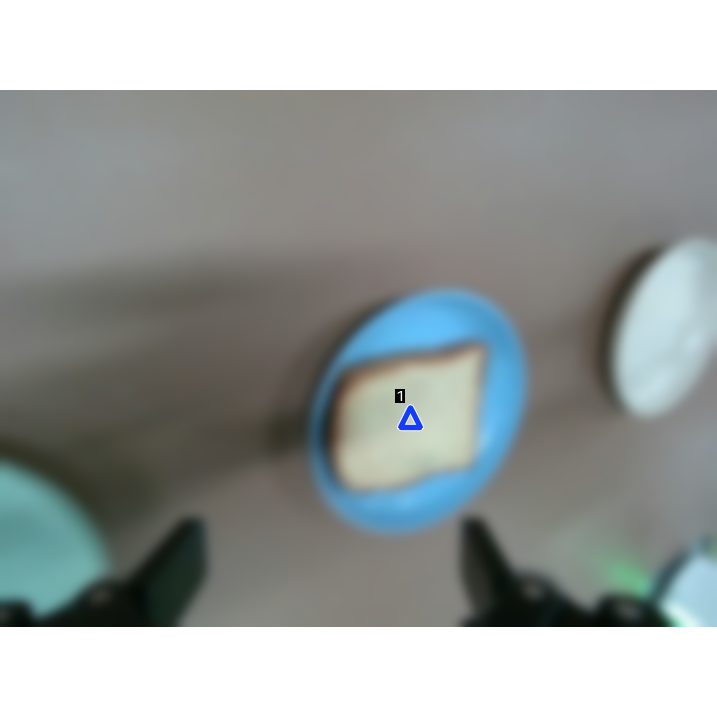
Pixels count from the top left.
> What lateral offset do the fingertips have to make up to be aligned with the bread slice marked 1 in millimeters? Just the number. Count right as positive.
+47
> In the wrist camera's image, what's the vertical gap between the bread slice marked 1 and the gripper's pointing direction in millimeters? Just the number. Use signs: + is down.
-6
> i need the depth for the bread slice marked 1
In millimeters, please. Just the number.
333
